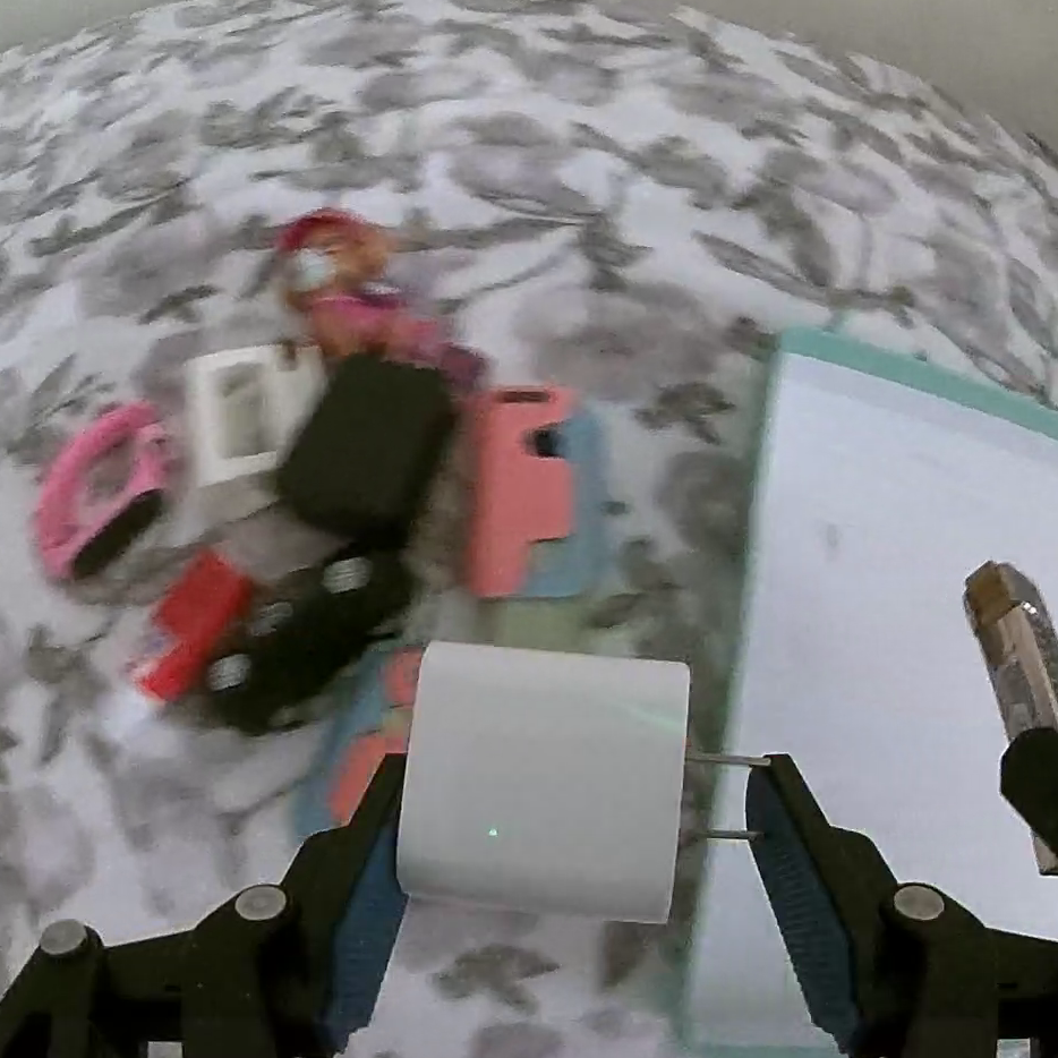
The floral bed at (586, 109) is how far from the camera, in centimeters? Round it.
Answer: 28 centimeters
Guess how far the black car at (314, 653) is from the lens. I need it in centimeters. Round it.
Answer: 19 centimeters
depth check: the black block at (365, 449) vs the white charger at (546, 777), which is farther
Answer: The black block
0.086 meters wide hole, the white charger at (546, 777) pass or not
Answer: Yes
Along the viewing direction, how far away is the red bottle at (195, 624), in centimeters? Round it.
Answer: 19 centimeters
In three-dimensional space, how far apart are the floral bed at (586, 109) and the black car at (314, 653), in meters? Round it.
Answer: 0.28 meters
